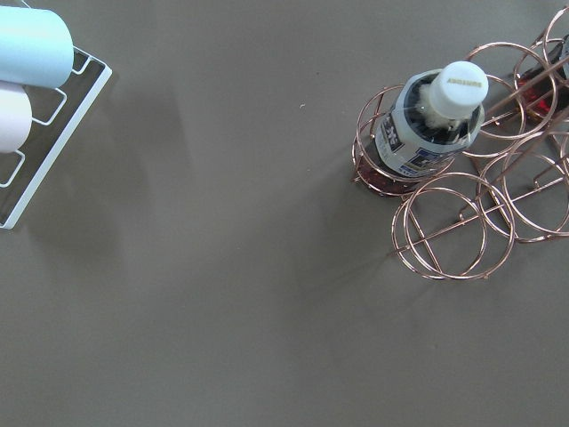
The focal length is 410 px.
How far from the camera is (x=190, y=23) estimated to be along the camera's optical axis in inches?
19.83

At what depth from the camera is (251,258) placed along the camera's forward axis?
454 millimetres

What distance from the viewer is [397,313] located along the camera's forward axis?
43.4 centimetres

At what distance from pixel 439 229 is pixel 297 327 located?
185mm

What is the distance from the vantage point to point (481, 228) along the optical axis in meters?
0.442

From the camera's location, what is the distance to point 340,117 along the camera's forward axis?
47.1cm

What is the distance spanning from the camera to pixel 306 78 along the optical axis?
48.1 cm

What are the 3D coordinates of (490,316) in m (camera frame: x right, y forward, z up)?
(0.212, 0.427, -0.104)

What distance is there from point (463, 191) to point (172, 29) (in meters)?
0.391

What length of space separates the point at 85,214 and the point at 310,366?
0.304m

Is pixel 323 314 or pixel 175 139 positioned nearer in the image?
pixel 323 314

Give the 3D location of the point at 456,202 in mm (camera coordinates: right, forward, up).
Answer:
(186, 448, 15)

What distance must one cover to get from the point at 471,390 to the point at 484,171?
0.745 ft

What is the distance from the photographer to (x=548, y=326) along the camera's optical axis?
421 millimetres

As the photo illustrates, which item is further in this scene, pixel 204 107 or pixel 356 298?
pixel 204 107

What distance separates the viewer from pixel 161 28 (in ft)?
1.658

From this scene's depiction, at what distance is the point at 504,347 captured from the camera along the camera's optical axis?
0.421 m

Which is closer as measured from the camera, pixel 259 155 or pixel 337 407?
pixel 337 407

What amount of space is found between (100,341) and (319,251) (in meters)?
0.259

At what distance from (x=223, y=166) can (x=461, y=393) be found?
347mm

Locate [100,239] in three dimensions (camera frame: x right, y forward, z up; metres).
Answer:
(-0.210, 0.469, -0.027)
